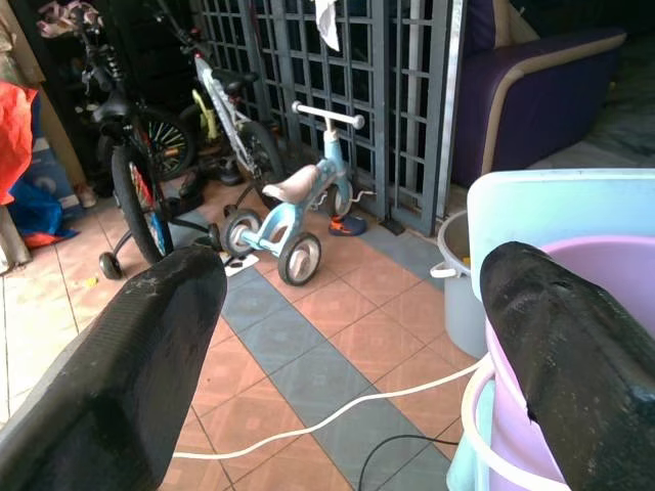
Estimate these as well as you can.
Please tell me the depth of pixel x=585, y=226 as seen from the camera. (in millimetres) Maybe 503 millimetres.
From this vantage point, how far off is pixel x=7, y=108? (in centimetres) Close to 148.3 centimetres.
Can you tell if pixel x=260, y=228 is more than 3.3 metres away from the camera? no
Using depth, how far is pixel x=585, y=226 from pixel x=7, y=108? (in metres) ~1.843 metres
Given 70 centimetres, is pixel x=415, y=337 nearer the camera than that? no
